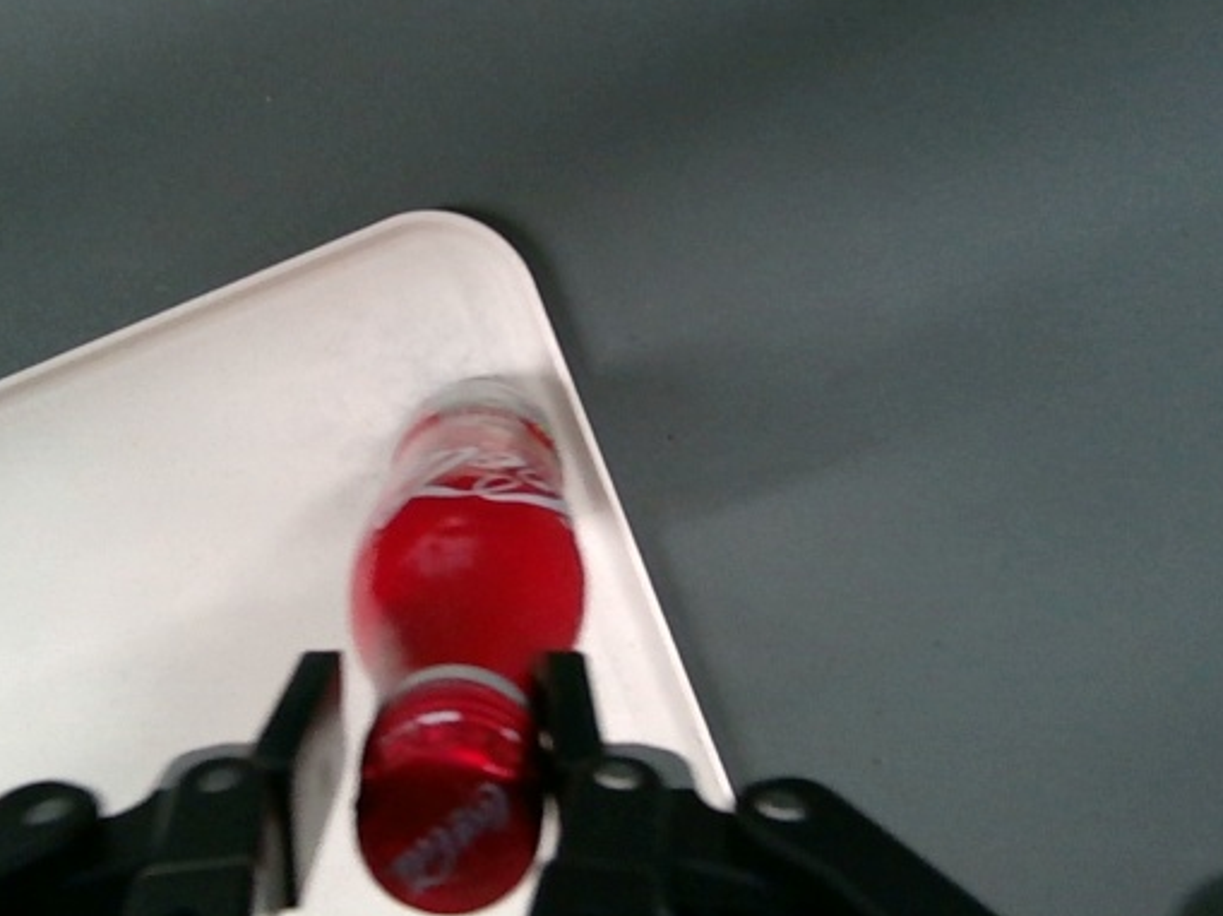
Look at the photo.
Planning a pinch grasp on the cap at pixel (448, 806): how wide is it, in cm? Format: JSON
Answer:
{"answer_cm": 2.5}
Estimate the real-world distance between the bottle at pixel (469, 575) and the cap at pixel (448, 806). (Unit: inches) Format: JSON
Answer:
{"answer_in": 2.2}
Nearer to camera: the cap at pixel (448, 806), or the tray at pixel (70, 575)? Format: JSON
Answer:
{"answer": "cap"}
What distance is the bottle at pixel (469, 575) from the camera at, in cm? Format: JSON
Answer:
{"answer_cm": 17.4}
